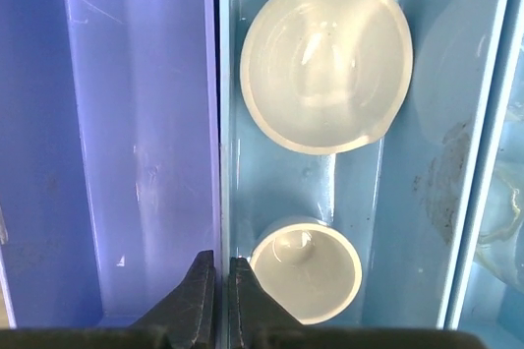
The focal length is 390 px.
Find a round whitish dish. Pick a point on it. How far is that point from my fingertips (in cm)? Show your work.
Where the fingertips would meet: pixel (222, 268), depth ≈ 14.9 cm
Round whitish dish: pixel (327, 59), depth ≈ 15.5 cm
Ahead = object depth - fingertip depth = 15.5 - 14.9 = 0.6 cm
Right of the fingertips ≈ 4.3 cm
Down from the fingertips ≈ -8.4 cm
Distance = sqrt(ahead^2 + right^2 + down^2) = sqrt(0.6^2 + 4.3^2 + (-8.4)^2) = 9.5 cm
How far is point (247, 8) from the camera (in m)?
0.151
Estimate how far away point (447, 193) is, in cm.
12.6
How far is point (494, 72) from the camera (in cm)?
10.9
